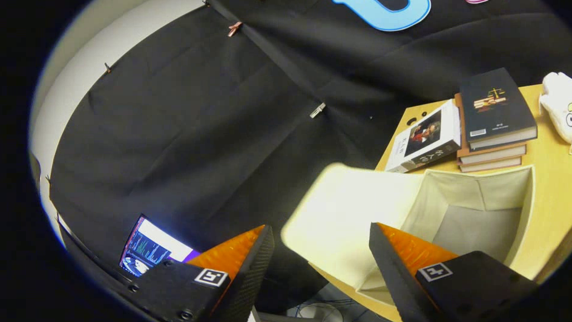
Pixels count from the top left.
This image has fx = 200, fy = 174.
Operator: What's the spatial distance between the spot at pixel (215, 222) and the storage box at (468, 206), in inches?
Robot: about 38.0in
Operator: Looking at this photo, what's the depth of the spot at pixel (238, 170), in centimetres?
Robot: about 94.6cm
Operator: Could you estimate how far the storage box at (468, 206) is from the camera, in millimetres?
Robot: about 252mm
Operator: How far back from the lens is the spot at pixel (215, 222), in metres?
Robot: about 0.886m
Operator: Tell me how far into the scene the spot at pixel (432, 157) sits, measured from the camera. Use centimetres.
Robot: about 38.6cm
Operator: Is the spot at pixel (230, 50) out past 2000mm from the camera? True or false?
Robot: false
